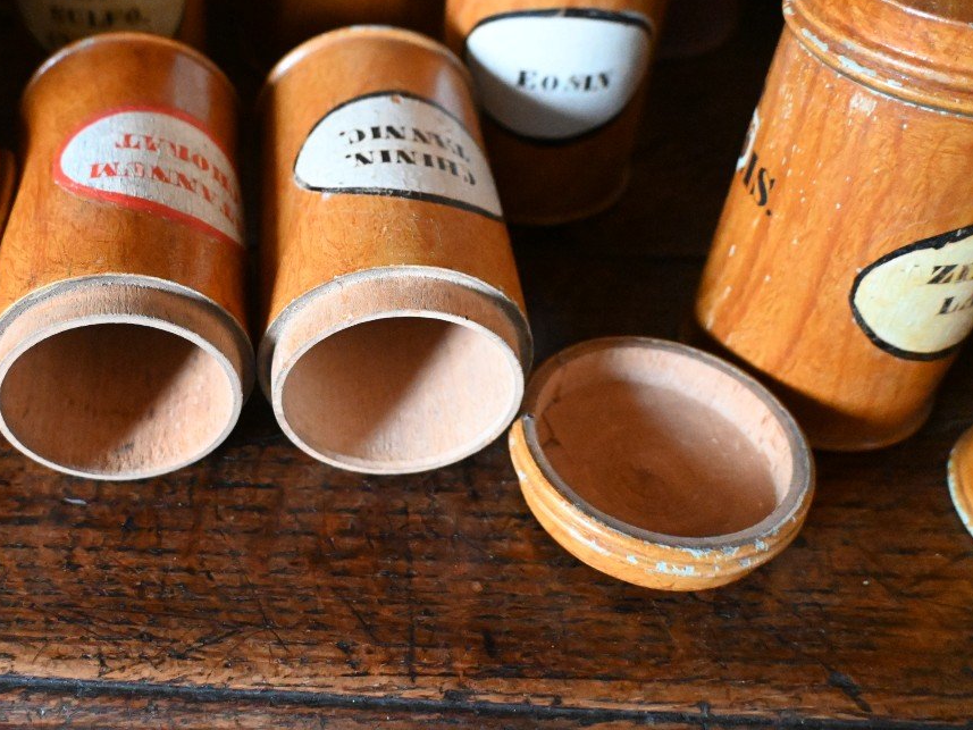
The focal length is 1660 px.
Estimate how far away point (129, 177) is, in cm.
46.6
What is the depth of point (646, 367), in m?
0.49
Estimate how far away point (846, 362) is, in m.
0.47
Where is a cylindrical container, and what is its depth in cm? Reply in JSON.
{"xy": [383, 259], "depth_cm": 43.9}
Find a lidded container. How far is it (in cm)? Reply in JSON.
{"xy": [85, 262], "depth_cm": 44.3}
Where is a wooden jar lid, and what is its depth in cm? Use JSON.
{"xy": [661, 463], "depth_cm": 47.2}
